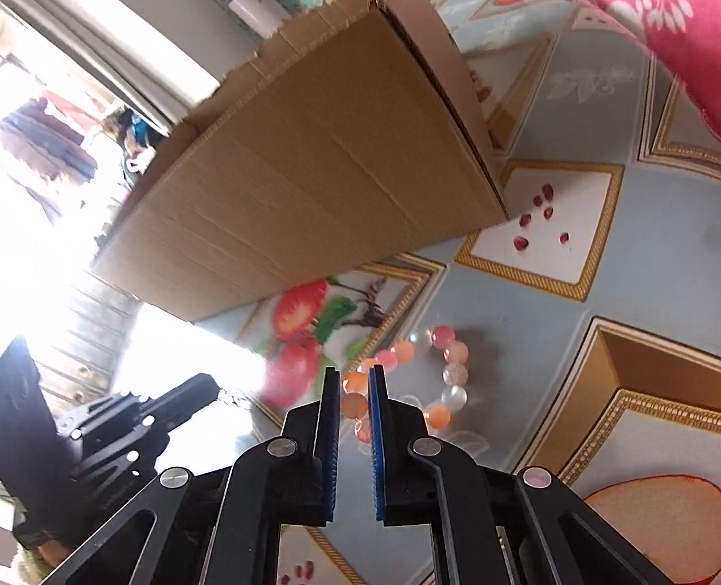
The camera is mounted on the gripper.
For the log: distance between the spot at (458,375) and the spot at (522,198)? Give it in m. 0.088
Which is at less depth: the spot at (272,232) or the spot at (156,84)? spot at (272,232)
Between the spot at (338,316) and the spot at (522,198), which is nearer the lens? spot at (522,198)
